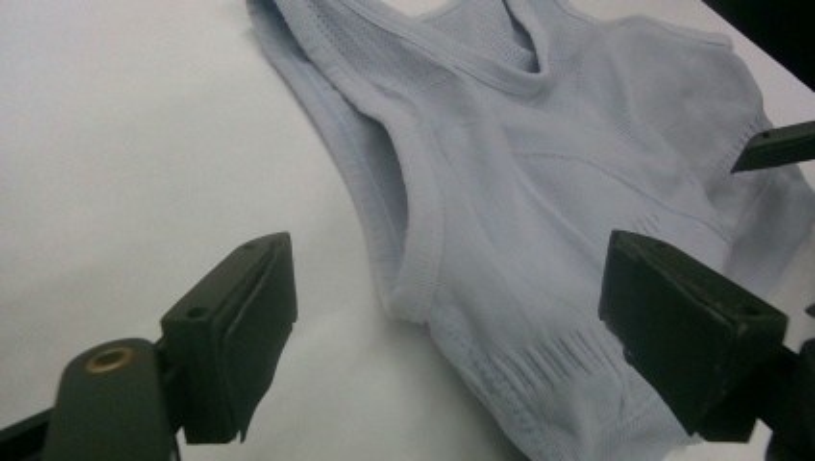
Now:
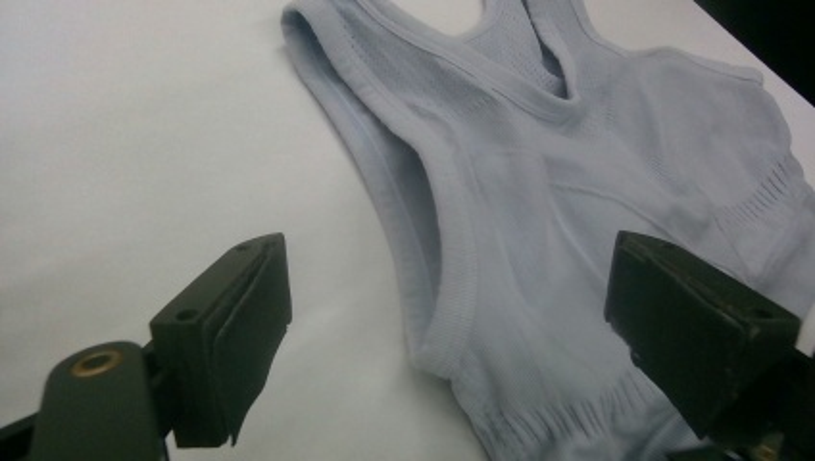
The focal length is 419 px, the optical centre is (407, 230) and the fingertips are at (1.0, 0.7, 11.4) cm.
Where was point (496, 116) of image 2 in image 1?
[457, 90]
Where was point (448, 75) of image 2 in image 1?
[411, 55]
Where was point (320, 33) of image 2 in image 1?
[286, 13]
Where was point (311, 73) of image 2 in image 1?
[278, 53]
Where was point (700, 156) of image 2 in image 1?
[670, 118]
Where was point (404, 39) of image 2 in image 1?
[369, 20]
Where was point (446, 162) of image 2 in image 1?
[412, 136]
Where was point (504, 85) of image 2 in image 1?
[467, 62]
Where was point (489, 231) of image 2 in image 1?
[457, 198]
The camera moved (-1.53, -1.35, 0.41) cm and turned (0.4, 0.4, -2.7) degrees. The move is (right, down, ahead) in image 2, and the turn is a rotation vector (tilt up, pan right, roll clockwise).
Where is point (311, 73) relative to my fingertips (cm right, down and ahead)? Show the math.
Same point in image 1: (278, 53)
Lens distortion: small
Without the rotation = (278, 53) rotated by (-0.4, -0.4, 2.7) degrees = (284, 50)
Parallax in x = 284 - 311 = -27 px
Pixels from centre = 284 - 407 = -123 px
Depth = (focal length × move right - pixels from centre × move ahead) / parallax = (419 × (-1.53) - (-123) × 0.41) / (-27) = (-641.07 - (-50.43)) / (-27) = -590.64 / (-27) = 21.9 cm
Right of the camera = (x - centre x) × depth / focal length = (311 - 407) × 21.9 / 419 = -5.0 cm
Down from the camera = (y - centre y) × depth / focal length = (73 - 230) × 21.9 / 419 = -8.2 cm
Offset = (right, down, depth) - fingertips = (-5.0, -8.2, 21.9) - (1.0, 0.7, 11.4) = (-6.0, -8.9, 10.5) cm
Between the fingers? no
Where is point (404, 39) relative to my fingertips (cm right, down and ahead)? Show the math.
Same point in image 1: (369, 20)
Lens distortion: small
Without the rotation = (369, 20) rotated by (-0.4, -0.4, 2.7) degrees = (376, 22)
Parallax in x = 376 - 404 = -28 px
Pixels from centre = 376 - 407 = -31 px
Depth = (focal length × move right - pixels from centre × move ahead) / parallax = (419 × (-1.53) - (-31) × 0.41) / (-28) = (-641.07 - (-12.71)) / (-28) = -628.36 / (-28) = 22.4 cm
Right of the camera = (x - centre x) × depth / focal length = (404 - 407) × 22.4 / 419 = -0.2 cm
Down from the camera = (y - centre y) × depth / focal length = (39 - 230) × 22.4 / 419 = -10.2 cm
Offset = (right, down, depth) - fingertips = (-0.2, -10.2, 22.4) - (1.0, 0.7, 11.4) = (-1.2, -10.9, 11.0) cm
Between the fingers? no
